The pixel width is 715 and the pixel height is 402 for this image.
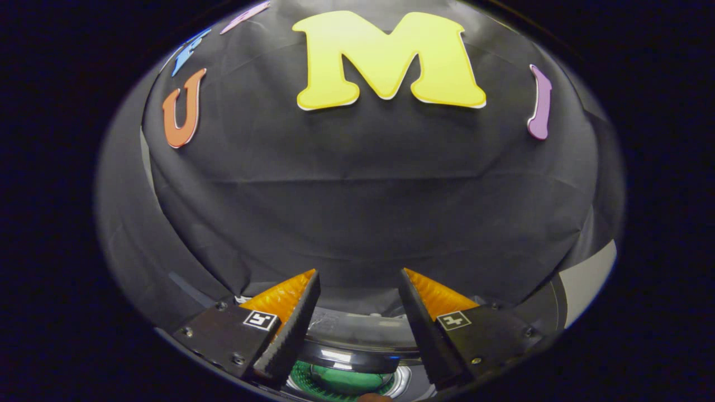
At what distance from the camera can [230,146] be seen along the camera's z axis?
1.137ft

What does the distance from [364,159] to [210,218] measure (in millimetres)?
644

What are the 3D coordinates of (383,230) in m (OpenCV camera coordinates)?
(0.055, 0.083, 0.471)

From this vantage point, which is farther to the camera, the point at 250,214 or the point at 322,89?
the point at 250,214

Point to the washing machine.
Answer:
(357, 335)

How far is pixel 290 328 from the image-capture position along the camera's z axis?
0.064 metres

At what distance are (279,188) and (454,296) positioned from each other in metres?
0.433

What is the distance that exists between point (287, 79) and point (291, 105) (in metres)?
0.074

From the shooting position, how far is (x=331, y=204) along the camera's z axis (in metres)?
0.429

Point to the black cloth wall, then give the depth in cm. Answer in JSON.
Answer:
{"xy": [362, 196], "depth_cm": 41.1}

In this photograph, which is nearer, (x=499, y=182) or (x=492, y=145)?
(x=492, y=145)

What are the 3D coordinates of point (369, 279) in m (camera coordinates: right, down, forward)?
(0.026, 0.329, 0.623)

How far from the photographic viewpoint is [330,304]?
68.3 centimetres

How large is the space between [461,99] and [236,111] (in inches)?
19.62

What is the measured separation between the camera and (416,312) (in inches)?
3.50

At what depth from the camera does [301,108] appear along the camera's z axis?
0.295 meters

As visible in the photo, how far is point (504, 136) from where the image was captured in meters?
0.287

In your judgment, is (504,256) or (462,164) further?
(504,256)

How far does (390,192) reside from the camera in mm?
401
